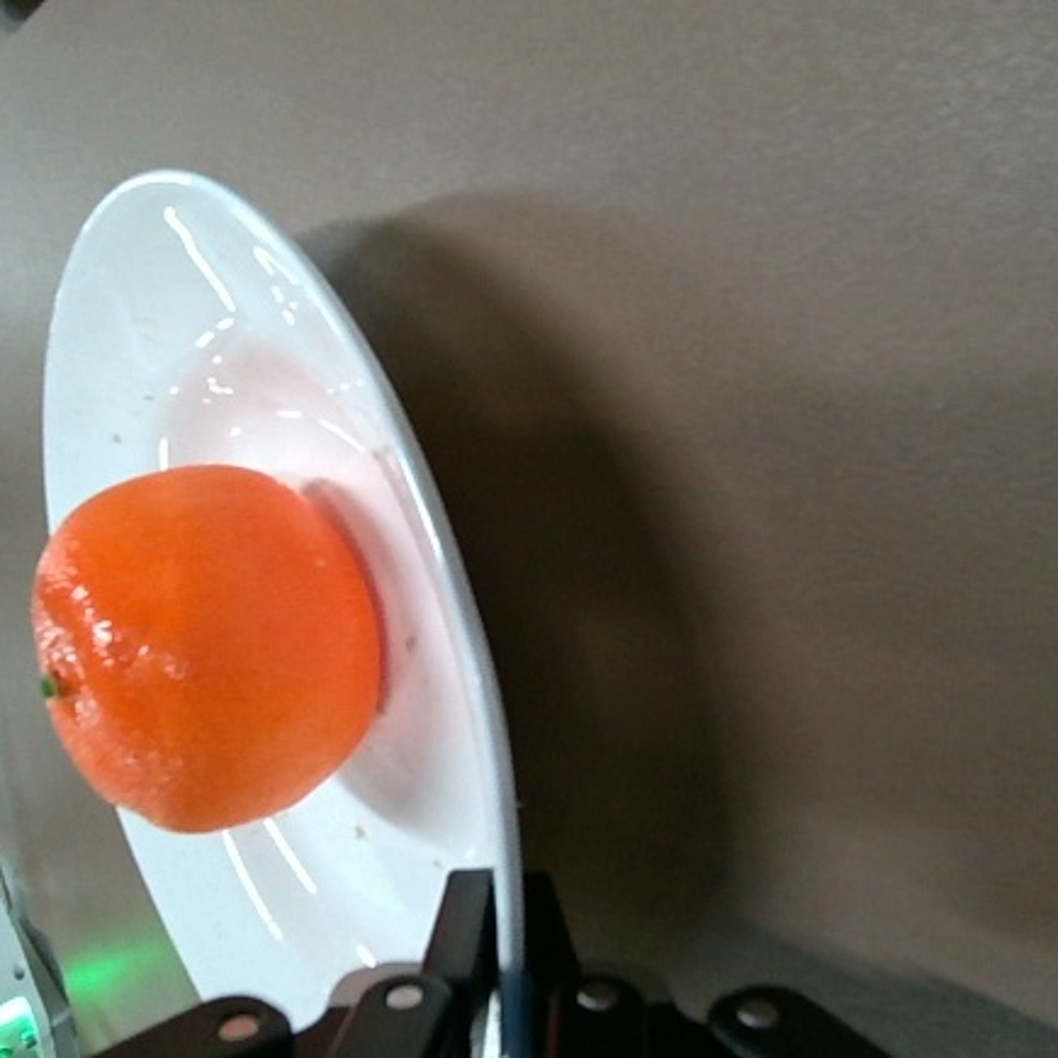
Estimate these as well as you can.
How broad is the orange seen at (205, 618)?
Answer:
approximately 6.3 centimeters
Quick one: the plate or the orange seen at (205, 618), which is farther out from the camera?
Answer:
the plate
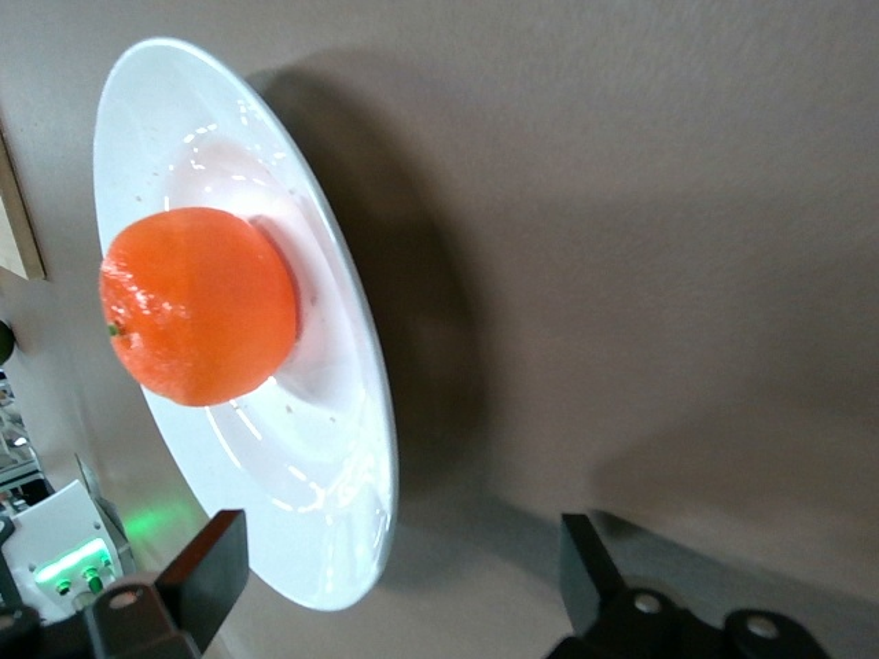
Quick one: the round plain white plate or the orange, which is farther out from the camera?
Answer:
the round plain white plate
